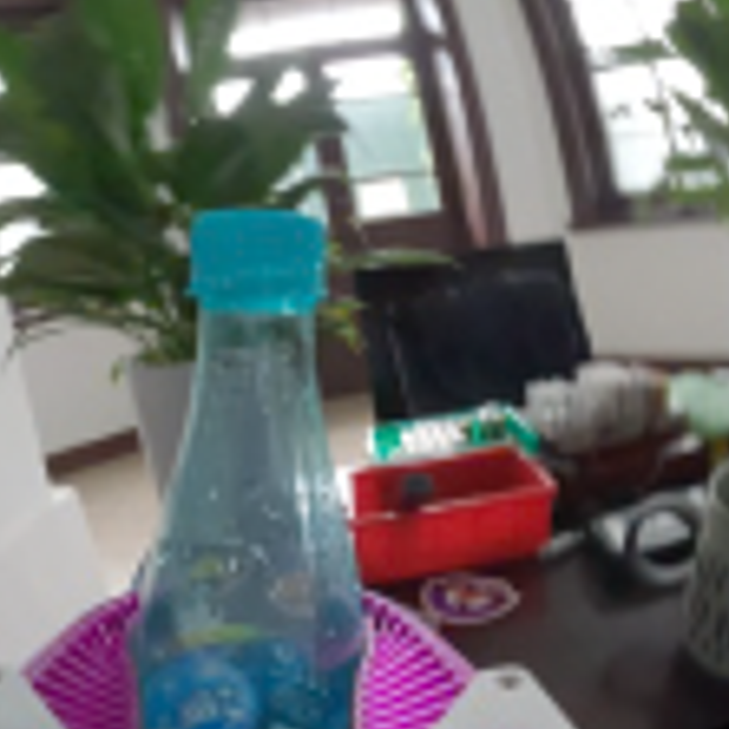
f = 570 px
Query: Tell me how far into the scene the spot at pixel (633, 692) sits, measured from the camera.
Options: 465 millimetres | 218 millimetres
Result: 218 millimetres
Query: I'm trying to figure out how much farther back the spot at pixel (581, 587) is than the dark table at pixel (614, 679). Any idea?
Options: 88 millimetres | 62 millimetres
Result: 88 millimetres
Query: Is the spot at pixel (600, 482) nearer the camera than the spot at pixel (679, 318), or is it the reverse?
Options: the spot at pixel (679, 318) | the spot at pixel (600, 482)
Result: the spot at pixel (600, 482)
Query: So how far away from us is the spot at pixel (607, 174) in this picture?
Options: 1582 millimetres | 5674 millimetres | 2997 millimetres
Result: 2997 millimetres
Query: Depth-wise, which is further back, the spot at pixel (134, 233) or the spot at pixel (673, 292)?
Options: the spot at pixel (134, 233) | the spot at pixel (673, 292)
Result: the spot at pixel (673, 292)
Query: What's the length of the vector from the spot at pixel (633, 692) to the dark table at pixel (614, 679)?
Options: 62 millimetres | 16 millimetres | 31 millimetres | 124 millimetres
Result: 16 millimetres
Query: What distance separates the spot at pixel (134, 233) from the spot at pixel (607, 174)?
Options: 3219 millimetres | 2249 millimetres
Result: 3219 millimetres
